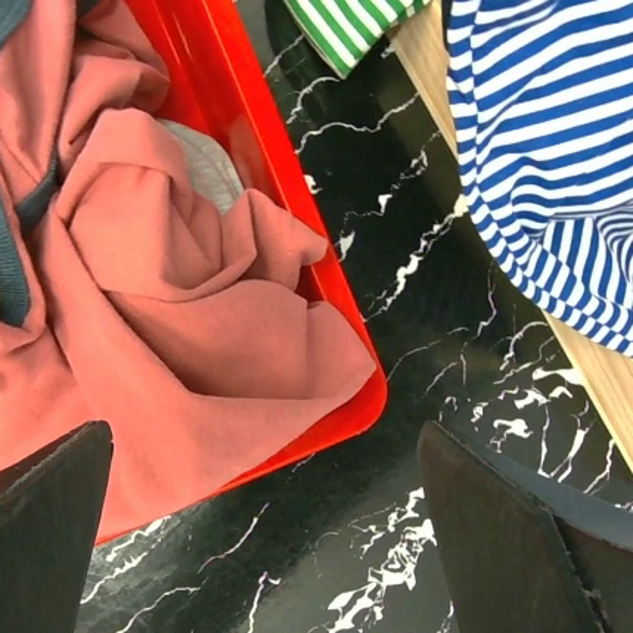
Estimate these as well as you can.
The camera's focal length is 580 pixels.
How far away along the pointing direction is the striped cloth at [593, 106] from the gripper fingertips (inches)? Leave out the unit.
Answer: 5.5
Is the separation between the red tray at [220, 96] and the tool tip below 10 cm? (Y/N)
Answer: N
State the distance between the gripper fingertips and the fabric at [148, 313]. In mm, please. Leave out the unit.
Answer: 75
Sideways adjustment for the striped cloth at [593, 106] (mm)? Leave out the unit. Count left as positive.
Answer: -130
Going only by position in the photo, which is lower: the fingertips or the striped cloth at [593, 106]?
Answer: the fingertips
